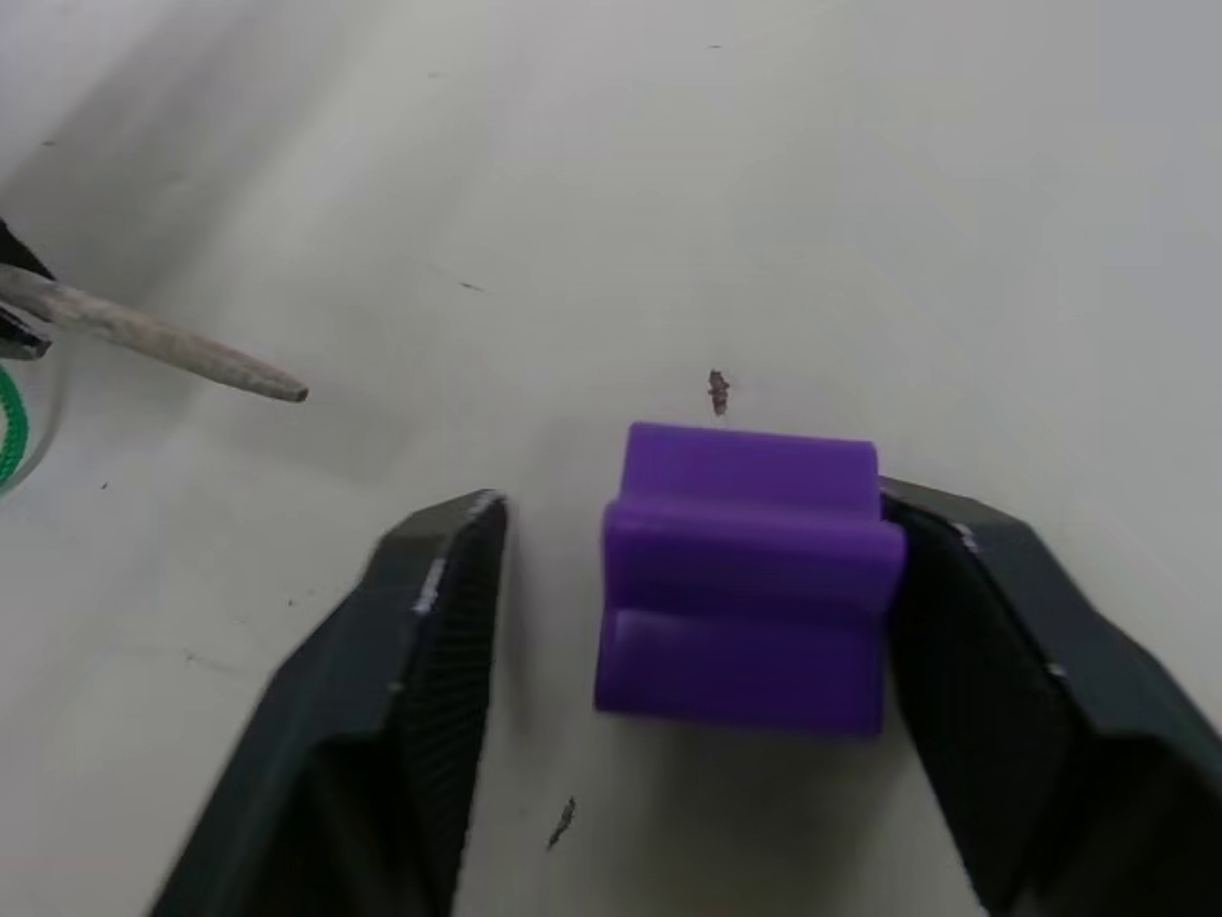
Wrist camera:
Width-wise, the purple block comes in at 0.032 m.
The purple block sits 0.082 m from the camera.
